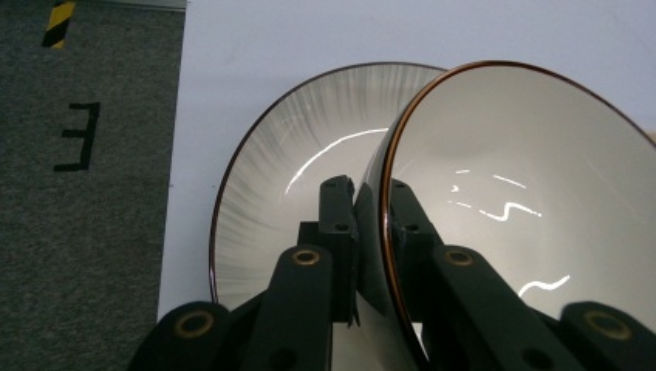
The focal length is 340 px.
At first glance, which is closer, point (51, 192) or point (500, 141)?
point (500, 141)

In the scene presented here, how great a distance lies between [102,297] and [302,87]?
0.807 m

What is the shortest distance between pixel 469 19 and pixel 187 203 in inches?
9.42

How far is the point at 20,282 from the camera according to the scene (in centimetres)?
71.6

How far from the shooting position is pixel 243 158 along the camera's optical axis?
0.131 meters

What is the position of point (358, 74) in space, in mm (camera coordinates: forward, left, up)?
(164, -15, 54)

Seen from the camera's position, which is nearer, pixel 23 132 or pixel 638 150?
pixel 638 150

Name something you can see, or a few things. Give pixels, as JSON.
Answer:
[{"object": "bowl", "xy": [525, 201]}]

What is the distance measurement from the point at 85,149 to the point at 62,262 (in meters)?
0.293

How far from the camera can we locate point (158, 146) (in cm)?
90.0

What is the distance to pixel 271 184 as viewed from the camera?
14.7 cm

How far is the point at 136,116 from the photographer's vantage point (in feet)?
3.044

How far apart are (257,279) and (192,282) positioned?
1.12 inches

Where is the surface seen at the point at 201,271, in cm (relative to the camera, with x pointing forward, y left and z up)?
(14.0, 5.3, -3.6)

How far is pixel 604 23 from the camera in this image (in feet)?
0.936

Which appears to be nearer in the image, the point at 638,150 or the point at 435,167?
the point at 638,150

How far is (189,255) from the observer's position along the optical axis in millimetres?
141

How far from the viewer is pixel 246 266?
0.130 meters
